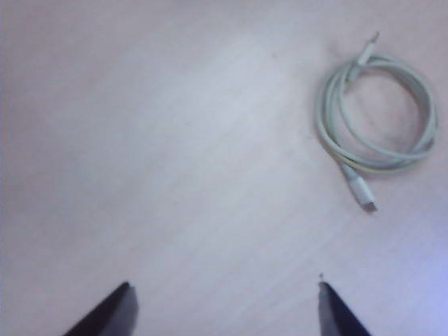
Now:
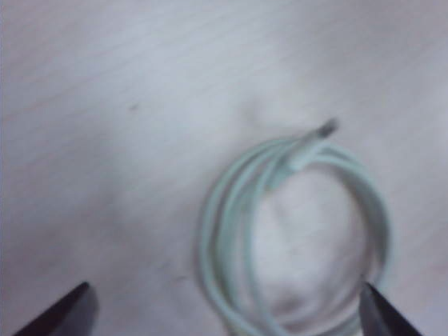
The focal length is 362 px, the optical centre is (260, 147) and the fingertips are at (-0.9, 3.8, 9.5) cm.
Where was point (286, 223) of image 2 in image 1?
[364, 106]
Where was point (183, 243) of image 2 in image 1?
[307, 120]
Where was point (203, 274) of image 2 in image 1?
[320, 132]
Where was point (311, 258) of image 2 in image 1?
[384, 125]
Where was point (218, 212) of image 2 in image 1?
[323, 99]
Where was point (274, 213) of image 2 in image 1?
[356, 100]
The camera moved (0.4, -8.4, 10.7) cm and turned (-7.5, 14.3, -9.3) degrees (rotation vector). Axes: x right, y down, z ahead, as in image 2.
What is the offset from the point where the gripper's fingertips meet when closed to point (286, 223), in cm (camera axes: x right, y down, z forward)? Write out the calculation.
Match in image 1: (364, 106)
Lens distortion: small
With the camera's turn undone = (364, 106) rotated by (7.5, -14.3, 9.3) degrees = (281, 70)
Parallax in y = 70 - 223 = -153 px
Pixels from centre = 70 - 147 = -77 px
Depth = (focal length * move down - pixels from centre * move ahead) / parallax = (362 * (-8.4) - (-77) * 10.7) / (-153) = (-3040.8 - (-823.9)) / (-153) = -2216.9 / (-153) = 14.5 cm
Right of the camera = (x - centre x) * depth / focal length = (286 - 260) * 14.5 / 362 = 1.0 cm
Down from the camera = (y - centre y) * depth / focal length = (223 - 147) * 14.5 / 362 = 3.0 cm
Offset = (right, down, depth) - fingertips = (1.0, 3.0, 14.5) - (-0.9, 3.8, 9.5) = (1.9, -0.8, 5.0) cm
If I closed now, would that point be between the fingertips? no
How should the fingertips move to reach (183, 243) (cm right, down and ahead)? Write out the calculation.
Match in image 1: (307, 120)
Lens distortion: small
With the camera's turn undone = (307, 120) rotated by (7.5, -14.3, 9.3) degrees = (224, 72)
Parallax in y = 72 - 243 = -171 px
Pixels from centre = 72 - 147 = -75 px
Depth = (focal length * move down - pixels from centre * move ahead) / parallax = (362 * (-8.4) - (-75) * 10.7) / (-171) = (-3040.8 - (-802.5)) / (-171) = -2238.3 / (-171) = 13.1 cm
Right of the camera = (x - centre x) * depth / focal length = (183 - 260) * 13.1 / 362 = -2.8 cm
Down from the camera = (y - centre y) * depth / focal length = (243 - 147) * 13.1 / 362 = 3.5 cm
Offset = (right, down, depth) - fingertips = (-2.8, 3.5, 13.1) - (-0.9, 3.8, 9.5) = (-1.9, -0.3, 3.6) cm
If I closed now, would that point be between the fingertips? no
